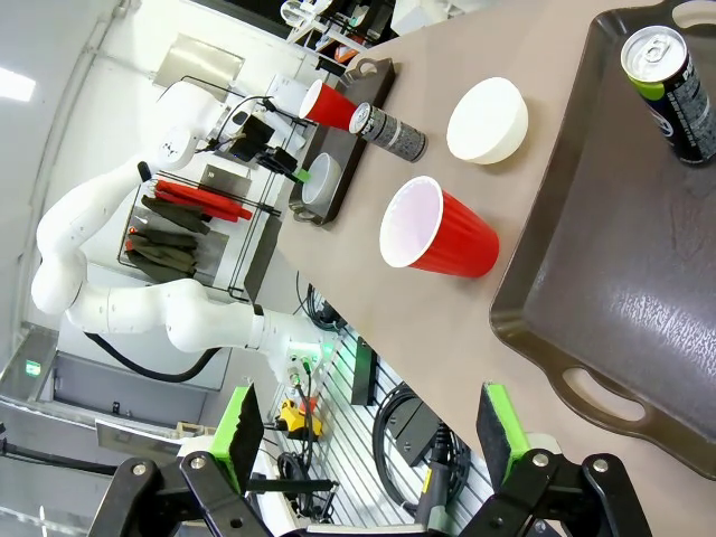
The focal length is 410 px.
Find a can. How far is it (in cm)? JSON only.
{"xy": [371, 123], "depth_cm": 56.0}
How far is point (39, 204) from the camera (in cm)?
318.4
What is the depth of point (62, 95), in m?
2.891
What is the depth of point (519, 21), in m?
0.480
